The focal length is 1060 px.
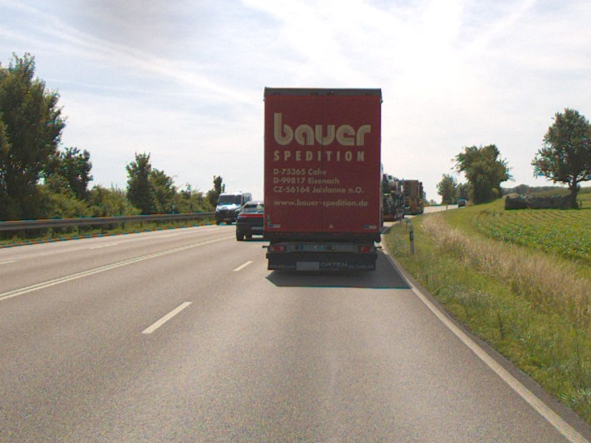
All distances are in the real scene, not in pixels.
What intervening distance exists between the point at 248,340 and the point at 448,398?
12.5 feet

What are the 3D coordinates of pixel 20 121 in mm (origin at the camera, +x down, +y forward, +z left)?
(-4327, 48140, 12469)

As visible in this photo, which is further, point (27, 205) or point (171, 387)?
point (27, 205)

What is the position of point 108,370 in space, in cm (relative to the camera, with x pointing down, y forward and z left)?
(131, 984, 173)

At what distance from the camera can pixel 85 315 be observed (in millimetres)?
14729

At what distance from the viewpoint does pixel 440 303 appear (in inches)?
658

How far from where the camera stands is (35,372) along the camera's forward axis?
9737 millimetres

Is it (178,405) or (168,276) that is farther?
(168,276)

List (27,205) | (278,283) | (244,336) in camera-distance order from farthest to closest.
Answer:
(27,205)
(278,283)
(244,336)

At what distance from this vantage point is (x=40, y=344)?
454 inches

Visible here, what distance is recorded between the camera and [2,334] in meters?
12.5

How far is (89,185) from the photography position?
62519 millimetres

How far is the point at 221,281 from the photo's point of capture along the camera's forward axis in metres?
20.7

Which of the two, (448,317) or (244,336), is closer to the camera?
(244,336)

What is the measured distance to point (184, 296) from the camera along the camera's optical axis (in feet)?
58.1

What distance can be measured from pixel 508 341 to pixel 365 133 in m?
11.2

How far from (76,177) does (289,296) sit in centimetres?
4532

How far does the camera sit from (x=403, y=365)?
10192 mm

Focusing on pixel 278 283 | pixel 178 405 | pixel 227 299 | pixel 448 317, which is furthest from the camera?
pixel 278 283

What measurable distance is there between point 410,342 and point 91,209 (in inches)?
1984

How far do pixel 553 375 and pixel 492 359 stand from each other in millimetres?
1342

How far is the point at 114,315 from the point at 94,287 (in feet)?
16.7

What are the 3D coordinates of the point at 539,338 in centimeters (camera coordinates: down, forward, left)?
(120, 1138, -263)
